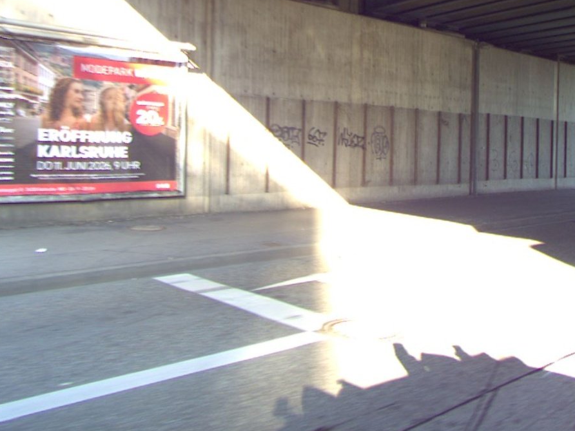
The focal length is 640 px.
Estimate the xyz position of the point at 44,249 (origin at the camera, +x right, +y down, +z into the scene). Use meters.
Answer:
(-3.18, 0.42, 8.40)

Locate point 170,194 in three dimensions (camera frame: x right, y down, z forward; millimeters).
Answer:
(-2263, -388, 12378)

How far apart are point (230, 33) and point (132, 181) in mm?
3680

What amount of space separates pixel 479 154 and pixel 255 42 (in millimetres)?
8891

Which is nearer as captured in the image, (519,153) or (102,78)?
(102,78)

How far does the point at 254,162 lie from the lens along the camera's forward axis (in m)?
13.7

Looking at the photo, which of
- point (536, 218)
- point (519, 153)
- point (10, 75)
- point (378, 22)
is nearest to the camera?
point (10, 75)

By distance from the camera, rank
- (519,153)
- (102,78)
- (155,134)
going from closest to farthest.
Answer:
(102,78)
(155,134)
(519,153)

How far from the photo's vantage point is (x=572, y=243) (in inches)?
425

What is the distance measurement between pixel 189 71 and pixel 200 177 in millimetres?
2039

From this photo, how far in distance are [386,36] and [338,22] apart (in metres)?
1.76

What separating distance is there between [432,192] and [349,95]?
4.22 m

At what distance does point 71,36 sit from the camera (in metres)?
10.6

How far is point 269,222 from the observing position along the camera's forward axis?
38.2 ft

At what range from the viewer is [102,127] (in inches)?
442

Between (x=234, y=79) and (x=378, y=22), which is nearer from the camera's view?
(x=234, y=79)

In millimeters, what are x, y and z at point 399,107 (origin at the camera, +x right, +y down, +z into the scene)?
(2977, -2745, 16774)

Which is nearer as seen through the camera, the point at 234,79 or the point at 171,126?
the point at 171,126

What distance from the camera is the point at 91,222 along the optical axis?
1085 centimetres

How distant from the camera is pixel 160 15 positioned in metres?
11.9

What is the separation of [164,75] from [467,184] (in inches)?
418

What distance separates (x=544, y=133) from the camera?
22029mm

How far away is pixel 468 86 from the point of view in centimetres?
1877
